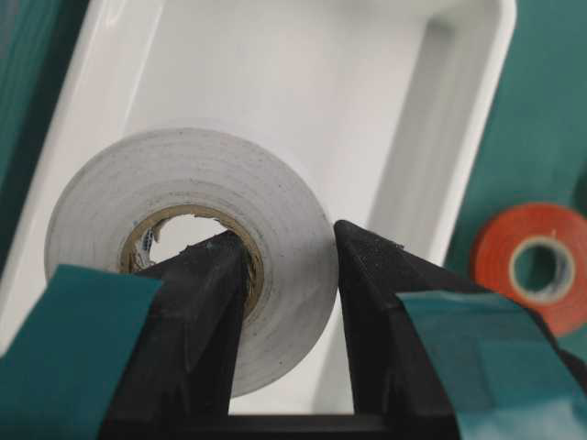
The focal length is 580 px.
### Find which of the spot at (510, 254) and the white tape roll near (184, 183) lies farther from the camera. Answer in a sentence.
Of the two, the spot at (510, 254) and the white tape roll near (184, 183), the farther is the spot at (510, 254).

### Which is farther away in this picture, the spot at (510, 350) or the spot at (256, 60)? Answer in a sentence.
Of the spot at (510, 350) and the spot at (256, 60), the more distant from the viewpoint is the spot at (256, 60).

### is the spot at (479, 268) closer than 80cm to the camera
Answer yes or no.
Yes.

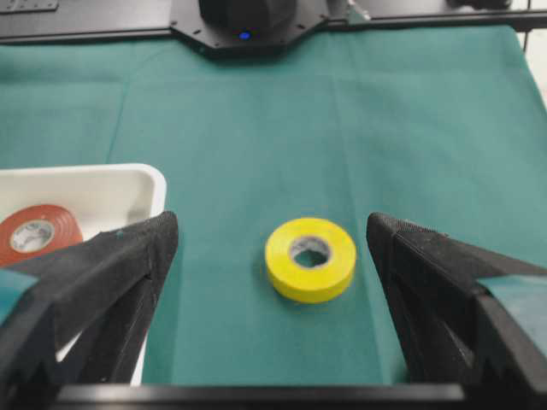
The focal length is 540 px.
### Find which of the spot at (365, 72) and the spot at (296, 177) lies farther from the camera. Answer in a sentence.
Of the two, the spot at (365, 72) and the spot at (296, 177), the farther is the spot at (365, 72).

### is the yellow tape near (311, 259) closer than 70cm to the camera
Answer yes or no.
Yes.

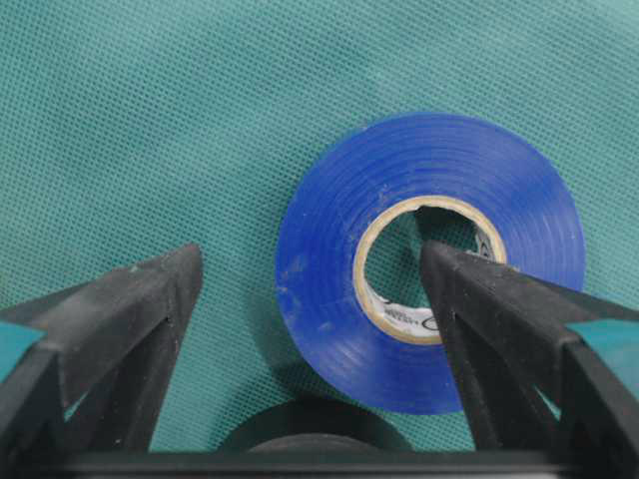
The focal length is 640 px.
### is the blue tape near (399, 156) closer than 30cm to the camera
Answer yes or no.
Yes.

